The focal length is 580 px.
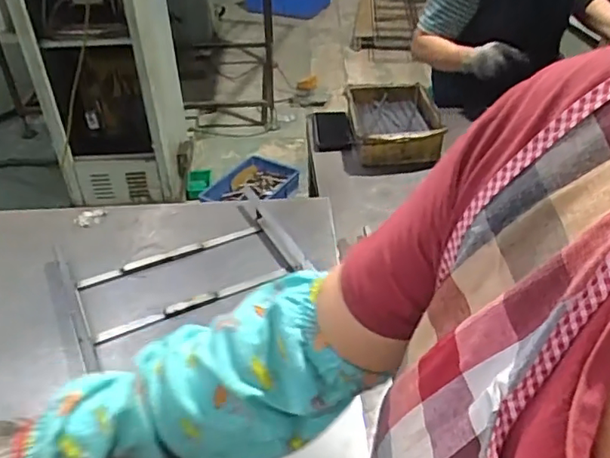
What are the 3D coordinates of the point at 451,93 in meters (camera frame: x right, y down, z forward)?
(0.355, -0.330, 1.400)

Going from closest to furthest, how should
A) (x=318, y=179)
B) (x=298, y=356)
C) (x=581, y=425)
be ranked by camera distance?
1. (x=581, y=425)
2. (x=298, y=356)
3. (x=318, y=179)

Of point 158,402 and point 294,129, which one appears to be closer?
point 158,402

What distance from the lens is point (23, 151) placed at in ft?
8.303

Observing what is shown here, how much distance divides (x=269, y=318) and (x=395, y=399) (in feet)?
0.433

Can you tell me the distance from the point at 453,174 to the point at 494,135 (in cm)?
2.9

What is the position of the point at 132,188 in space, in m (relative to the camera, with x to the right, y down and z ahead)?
(-0.628, -0.147, 2.093)

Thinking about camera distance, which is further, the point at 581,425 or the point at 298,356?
the point at 298,356

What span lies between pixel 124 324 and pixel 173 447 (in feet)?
0.878

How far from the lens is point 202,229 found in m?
0.779

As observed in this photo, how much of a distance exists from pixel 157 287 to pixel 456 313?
49.5 cm

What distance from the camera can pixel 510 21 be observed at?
4.722 ft

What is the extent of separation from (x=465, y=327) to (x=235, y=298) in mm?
468

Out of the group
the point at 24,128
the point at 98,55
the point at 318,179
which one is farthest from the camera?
the point at 24,128

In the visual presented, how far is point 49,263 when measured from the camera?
0.741m

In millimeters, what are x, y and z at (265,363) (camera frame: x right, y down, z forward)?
(-27, 91, 391)

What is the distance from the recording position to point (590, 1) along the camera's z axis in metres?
1.575

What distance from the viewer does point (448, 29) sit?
1425 mm

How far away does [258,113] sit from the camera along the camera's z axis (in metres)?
2.705

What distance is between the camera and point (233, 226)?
0.793 metres

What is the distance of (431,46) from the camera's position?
1.418m

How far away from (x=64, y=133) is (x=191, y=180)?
1.613ft

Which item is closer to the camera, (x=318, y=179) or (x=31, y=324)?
(x=31, y=324)
